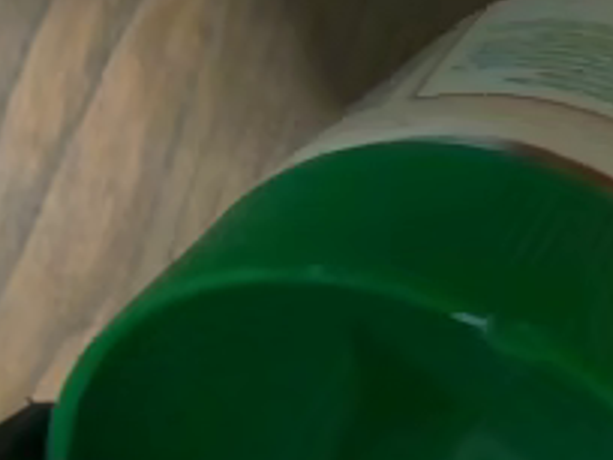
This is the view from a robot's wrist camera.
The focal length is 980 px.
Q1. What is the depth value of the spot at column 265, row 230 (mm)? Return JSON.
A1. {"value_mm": 80}

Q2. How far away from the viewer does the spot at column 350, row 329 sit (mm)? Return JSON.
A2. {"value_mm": 72}

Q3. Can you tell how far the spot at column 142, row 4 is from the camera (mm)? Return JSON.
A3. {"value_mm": 172}

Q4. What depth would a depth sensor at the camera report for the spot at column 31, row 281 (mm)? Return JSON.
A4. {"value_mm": 218}

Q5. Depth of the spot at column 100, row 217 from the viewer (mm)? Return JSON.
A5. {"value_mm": 200}

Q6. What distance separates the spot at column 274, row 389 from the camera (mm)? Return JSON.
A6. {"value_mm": 78}

